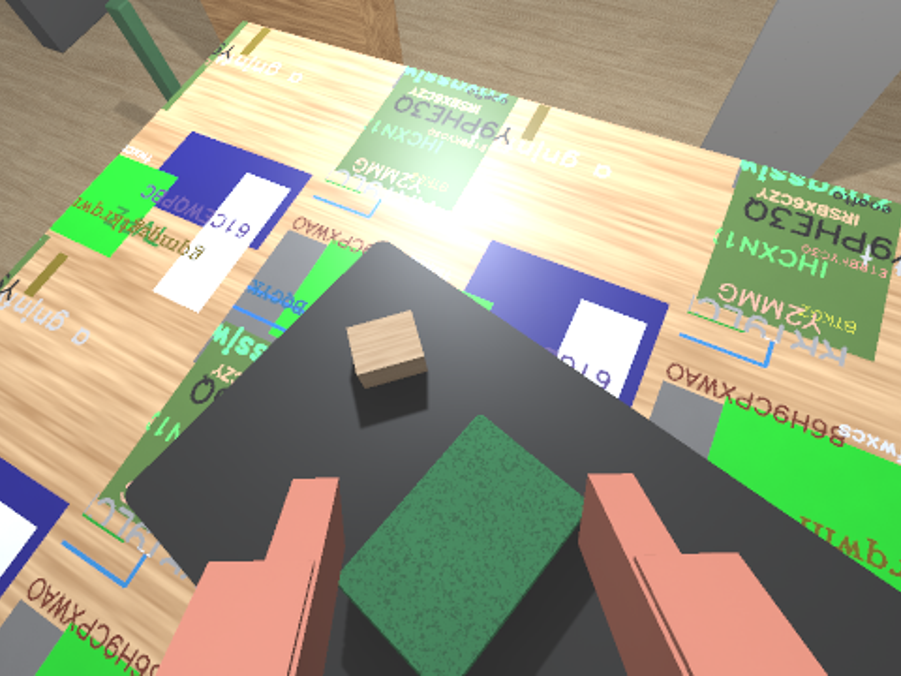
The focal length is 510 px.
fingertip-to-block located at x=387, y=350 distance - 15.3 cm
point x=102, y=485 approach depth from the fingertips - 12.6 cm
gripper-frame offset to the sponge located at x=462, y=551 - Right: 0.8 cm, then down: 8.2 cm, then forward: 6.4 cm
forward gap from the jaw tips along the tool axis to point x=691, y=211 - 22.4 cm
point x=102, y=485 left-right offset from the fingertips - Left: 19.1 cm
